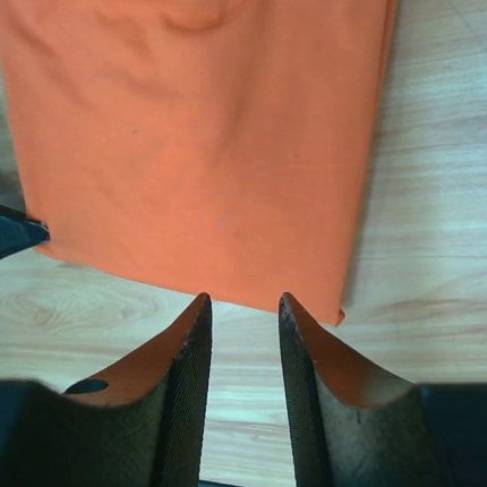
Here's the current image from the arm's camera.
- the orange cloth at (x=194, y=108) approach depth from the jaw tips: 12 cm
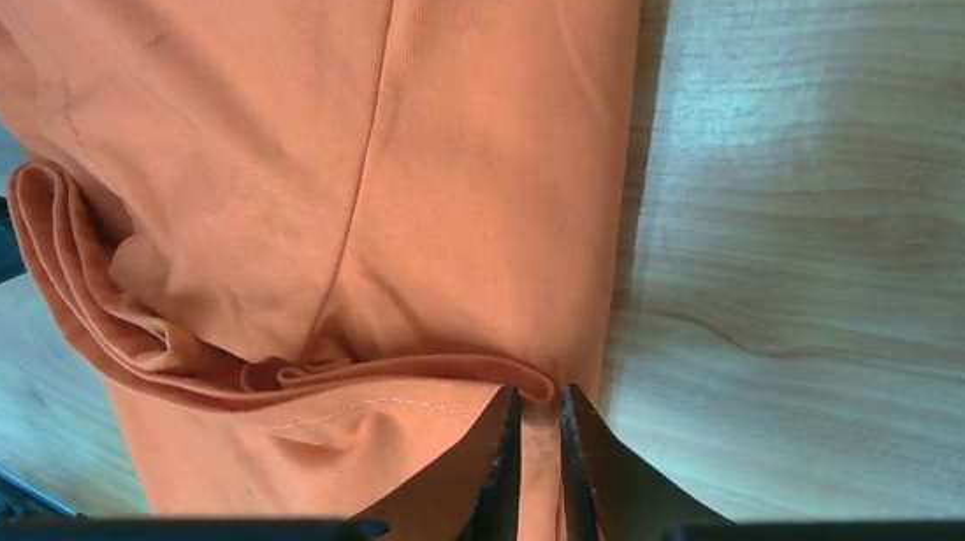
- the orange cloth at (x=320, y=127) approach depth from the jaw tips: 4 cm
